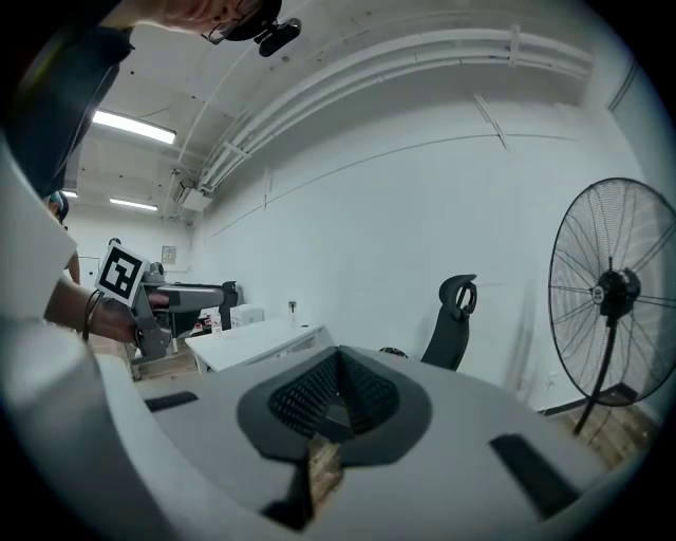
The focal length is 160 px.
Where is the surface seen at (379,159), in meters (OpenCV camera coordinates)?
(0.368, -0.884, 1.130)

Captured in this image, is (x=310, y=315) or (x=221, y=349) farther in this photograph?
(x=310, y=315)

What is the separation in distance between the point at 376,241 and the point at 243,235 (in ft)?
6.33

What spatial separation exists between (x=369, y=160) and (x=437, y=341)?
1.39 metres

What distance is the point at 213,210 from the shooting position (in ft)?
9.67

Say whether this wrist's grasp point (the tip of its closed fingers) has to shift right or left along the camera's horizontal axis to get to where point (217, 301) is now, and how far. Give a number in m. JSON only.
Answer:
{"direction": "left", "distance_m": 0.183}

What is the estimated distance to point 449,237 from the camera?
2.882 feet

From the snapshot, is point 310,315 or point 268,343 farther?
point 310,315

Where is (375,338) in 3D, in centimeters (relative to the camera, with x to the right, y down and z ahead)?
(30.0, 53.6, 109.0)

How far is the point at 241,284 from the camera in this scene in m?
2.07

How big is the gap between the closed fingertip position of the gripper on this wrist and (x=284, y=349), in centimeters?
94.9

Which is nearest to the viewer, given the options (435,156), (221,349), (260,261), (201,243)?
(221,349)

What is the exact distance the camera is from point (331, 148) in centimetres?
138.4

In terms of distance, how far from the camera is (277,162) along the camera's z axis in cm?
182.1

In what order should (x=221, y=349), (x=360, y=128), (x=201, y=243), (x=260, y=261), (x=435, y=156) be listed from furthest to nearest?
1. (x=201, y=243)
2. (x=260, y=261)
3. (x=360, y=128)
4. (x=435, y=156)
5. (x=221, y=349)

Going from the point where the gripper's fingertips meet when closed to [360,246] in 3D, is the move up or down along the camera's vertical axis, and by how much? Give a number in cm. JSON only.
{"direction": "up", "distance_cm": 20.3}

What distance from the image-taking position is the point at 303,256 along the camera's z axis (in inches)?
58.11

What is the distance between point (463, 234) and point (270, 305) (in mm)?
1885

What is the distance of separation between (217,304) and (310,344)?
4.214 feet

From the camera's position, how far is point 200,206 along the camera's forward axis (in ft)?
8.95

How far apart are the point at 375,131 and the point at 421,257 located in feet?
3.92

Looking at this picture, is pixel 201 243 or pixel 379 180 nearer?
pixel 379 180

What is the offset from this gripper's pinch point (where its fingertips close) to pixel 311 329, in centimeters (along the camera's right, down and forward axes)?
(-18.2, 44.3, 108.1)

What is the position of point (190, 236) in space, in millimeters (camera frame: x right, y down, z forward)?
(-4796, -1002, 4123)

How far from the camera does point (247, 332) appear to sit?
3.515 ft

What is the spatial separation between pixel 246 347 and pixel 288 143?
7.578 ft

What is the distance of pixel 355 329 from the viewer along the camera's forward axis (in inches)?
46.31
